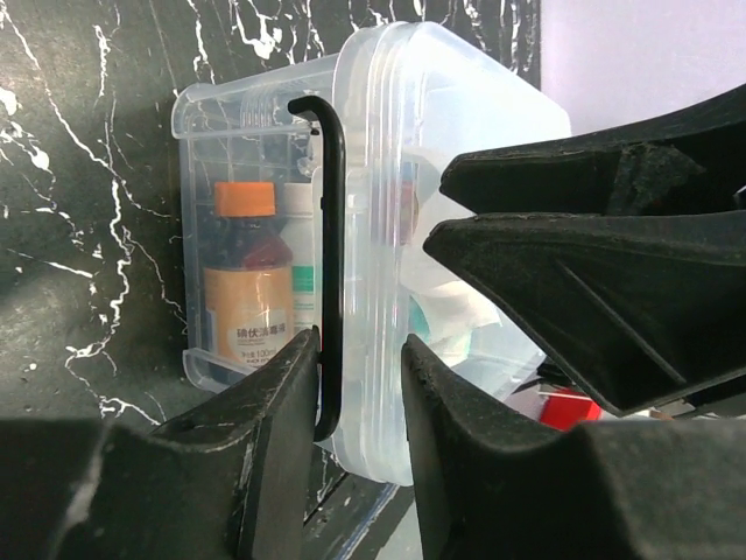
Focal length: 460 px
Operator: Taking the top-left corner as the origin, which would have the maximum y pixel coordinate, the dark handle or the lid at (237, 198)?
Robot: the lid
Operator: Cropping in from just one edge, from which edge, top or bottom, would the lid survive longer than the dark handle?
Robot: top
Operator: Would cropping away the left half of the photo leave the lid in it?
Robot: no
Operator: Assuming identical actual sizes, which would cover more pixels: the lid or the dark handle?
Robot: the dark handle
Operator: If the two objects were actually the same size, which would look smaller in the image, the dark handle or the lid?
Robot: the lid
